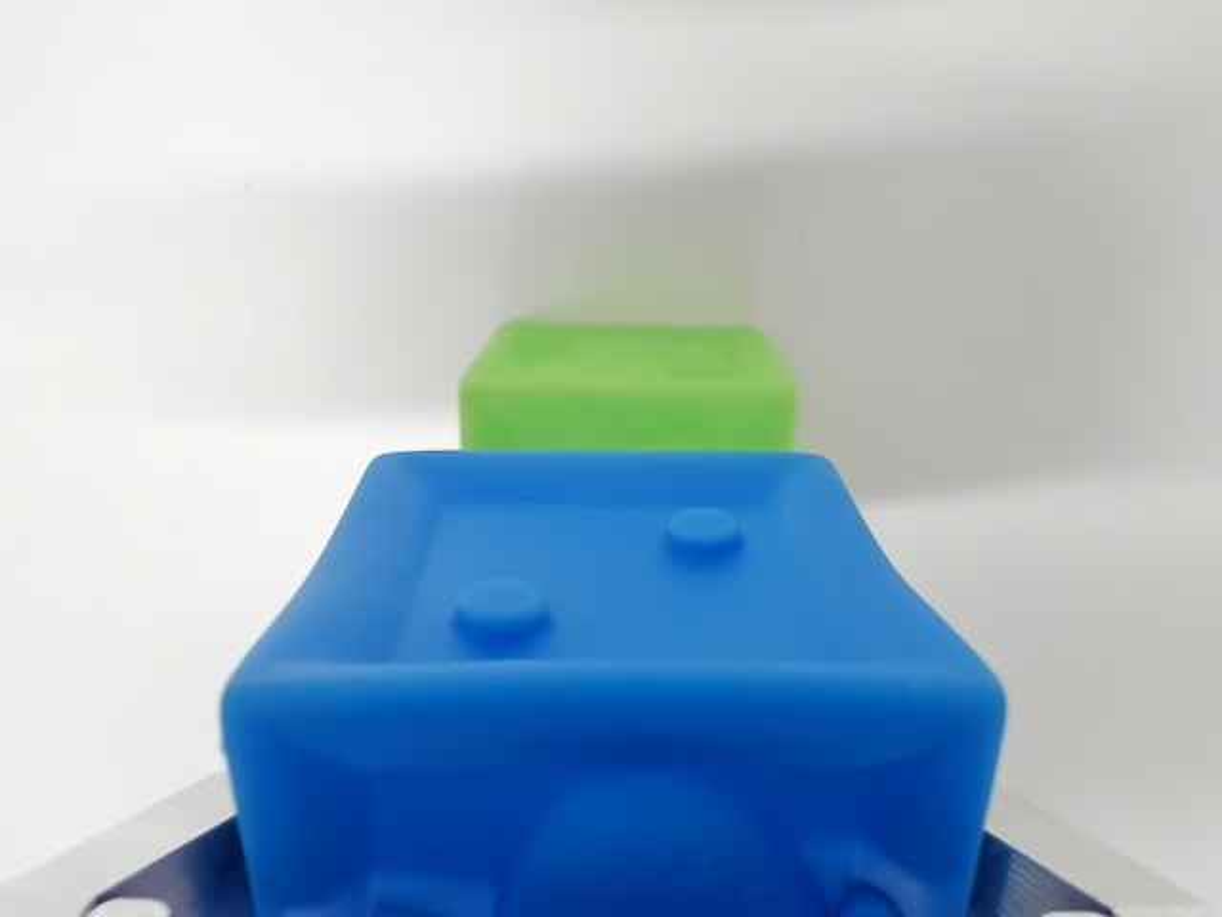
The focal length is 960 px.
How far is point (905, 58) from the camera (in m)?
0.185
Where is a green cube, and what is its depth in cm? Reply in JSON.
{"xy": [548, 386], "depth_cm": 15.3}
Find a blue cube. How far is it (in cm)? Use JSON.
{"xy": [413, 734], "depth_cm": 7.0}
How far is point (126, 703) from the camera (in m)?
0.230
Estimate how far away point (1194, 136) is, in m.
0.188
